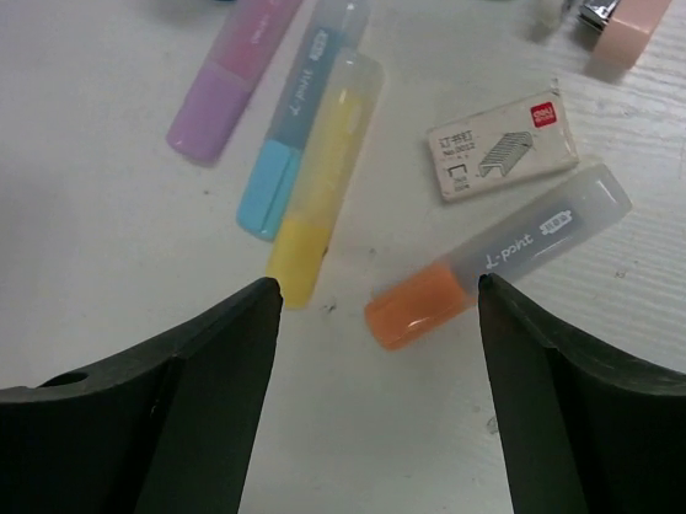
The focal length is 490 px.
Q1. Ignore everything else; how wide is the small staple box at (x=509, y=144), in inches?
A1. 1.2in

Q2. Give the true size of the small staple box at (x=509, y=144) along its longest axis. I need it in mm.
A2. 53mm

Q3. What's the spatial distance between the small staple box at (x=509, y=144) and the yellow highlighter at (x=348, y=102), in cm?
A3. 7.0cm

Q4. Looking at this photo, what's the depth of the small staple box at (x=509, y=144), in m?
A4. 0.193m

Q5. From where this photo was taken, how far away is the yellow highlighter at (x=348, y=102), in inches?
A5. 8.2in

